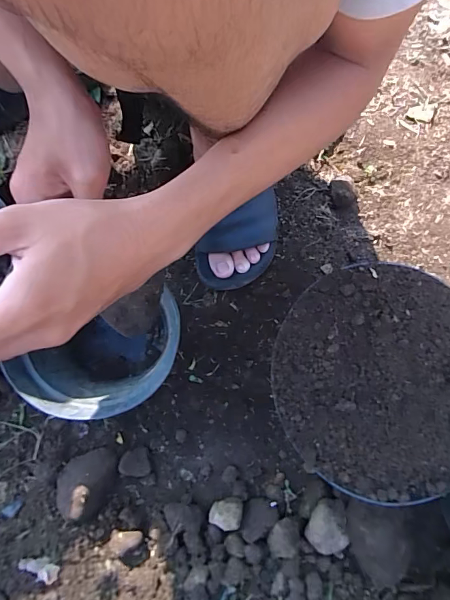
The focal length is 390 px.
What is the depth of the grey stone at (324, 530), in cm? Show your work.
Edge pixels: (326, 498), (326, 555)
True size: about 6.7 cm
Size in the image = 555 - 498 = 57 px
Distance from the camera = focal length * true size / size in the image = 390 * 6.7 / 57 = 45.8 cm
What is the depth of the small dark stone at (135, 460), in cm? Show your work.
Edge pixels: (117, 466), (152, 466)
True size: about 4.3 cm
Size in the image = 152 - 117 = 35 px
Distance from the camera = focal length * true size / size in the image = 390 * 4.3 / 35 = 47.9 cm
